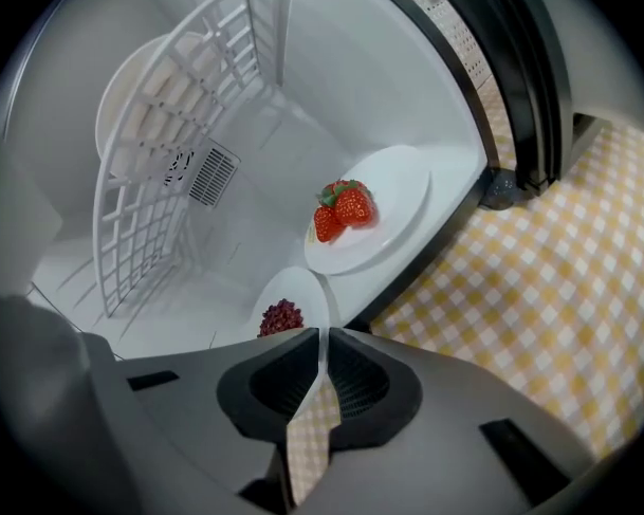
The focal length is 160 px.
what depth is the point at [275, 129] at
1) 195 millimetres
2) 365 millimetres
1) 195 millimetres
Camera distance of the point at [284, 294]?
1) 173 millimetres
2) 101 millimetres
1) 173 millimetres
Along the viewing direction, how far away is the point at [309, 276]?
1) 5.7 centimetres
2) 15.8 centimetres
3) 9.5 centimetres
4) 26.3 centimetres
2) 15.8 centimetres
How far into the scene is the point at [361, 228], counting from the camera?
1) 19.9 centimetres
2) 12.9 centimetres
2) 12.9 centimetres
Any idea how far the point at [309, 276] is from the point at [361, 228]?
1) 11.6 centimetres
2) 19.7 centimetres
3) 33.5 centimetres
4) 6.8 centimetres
4) 6.8 centimetres
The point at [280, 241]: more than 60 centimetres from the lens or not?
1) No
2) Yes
1) No
